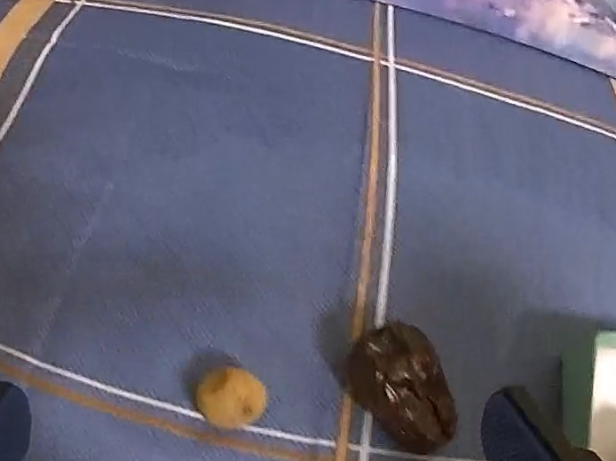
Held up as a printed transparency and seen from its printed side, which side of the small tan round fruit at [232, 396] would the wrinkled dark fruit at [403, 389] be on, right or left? right
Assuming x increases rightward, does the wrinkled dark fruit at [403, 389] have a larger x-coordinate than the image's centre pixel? yes
